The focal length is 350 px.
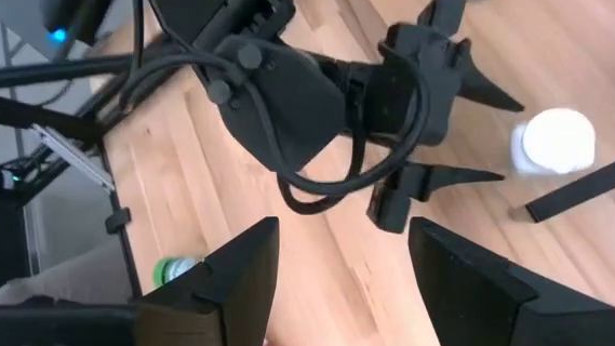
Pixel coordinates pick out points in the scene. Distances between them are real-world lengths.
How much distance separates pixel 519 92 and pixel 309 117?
0.739ft

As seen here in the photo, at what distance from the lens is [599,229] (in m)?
0.303

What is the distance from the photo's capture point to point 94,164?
0.600 m

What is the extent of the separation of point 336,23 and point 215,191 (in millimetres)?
283

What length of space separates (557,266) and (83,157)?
673 millimetres

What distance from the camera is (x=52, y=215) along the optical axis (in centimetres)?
208.6

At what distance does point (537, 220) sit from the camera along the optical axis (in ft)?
1.051

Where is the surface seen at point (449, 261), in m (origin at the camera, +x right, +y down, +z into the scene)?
(0.033, 0.020, 0.080)

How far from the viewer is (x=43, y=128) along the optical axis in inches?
21.91

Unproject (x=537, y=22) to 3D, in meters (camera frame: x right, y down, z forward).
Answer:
(0.205, -0.134, 0.303)

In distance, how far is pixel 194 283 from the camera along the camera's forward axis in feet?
0.214

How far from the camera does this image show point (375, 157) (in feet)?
1.321

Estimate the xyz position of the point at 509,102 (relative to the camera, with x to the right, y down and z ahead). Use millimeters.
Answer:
(159, -56, 270)

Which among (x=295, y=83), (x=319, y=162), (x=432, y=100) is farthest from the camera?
(x=319, y=162)

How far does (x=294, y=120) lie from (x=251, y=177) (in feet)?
0.993

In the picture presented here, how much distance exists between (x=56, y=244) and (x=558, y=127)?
8.060 ft

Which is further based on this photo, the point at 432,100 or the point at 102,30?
the point at 102,30

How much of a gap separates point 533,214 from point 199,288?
34.7cm

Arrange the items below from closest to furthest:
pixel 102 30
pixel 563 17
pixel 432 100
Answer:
pixel 432 100 → pixel 563 17 → pixel 102 30

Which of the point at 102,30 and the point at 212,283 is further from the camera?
the point at 102,30

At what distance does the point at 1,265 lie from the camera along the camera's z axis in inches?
76.73

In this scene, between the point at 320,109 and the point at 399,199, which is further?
the point at 399,199

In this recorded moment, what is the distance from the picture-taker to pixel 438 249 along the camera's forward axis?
85 mm
